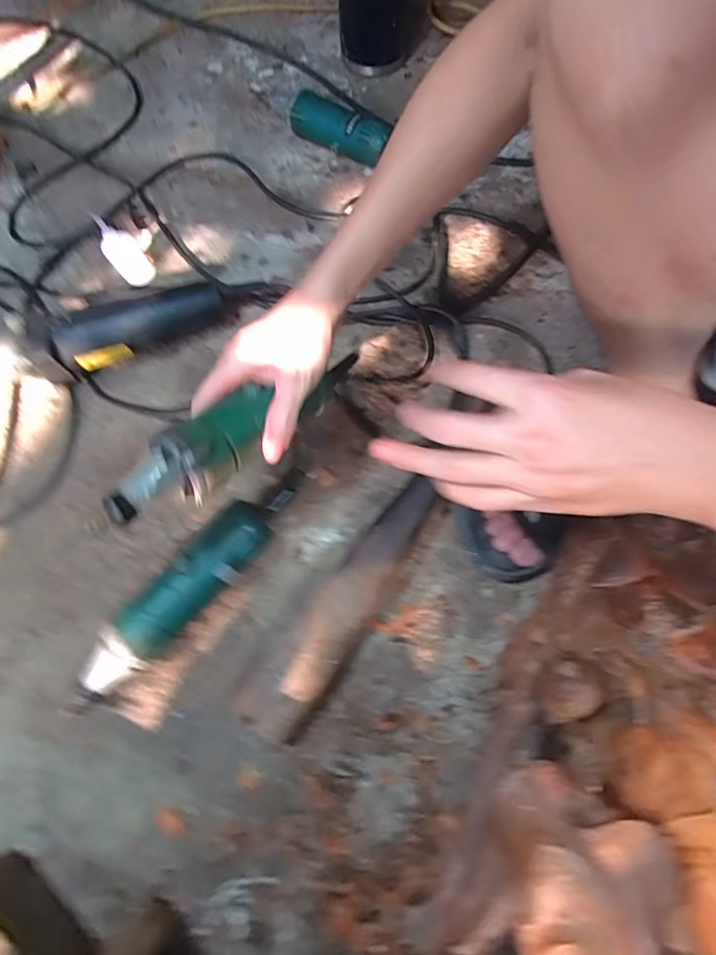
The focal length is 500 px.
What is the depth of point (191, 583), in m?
0.409
